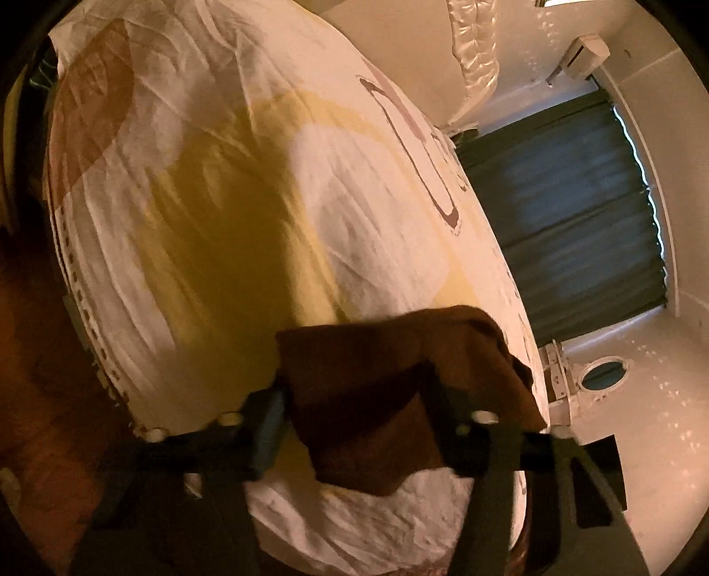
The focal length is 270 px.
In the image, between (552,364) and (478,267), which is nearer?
(478,267)

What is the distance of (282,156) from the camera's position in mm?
89

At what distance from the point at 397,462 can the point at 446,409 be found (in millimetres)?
44

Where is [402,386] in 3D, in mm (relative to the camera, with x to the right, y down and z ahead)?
(18, 35, 102)

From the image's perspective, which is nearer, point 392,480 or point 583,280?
point 392,480

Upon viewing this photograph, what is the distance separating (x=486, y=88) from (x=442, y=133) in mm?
390

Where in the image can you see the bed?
[186, 213]

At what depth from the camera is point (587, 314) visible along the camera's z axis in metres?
2.45

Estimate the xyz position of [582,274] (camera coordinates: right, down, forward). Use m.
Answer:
(2.611, -0.263, 2.333)

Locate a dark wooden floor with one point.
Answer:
(40, 355)

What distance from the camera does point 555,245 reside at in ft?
7.76

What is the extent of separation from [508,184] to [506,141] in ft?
1.54

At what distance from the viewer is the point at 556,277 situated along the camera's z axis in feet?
8.12

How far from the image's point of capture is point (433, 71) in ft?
2.04

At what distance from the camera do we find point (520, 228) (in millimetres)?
2459

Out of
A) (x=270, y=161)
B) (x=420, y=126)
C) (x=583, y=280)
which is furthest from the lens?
(x=583, y=280)

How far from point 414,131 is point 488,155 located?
2.60 m

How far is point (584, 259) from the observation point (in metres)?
2.26

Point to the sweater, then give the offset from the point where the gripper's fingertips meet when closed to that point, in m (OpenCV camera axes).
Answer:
(399, 377), offset (0.017, -0.003, -0.028)

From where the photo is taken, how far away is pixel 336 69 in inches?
6.72
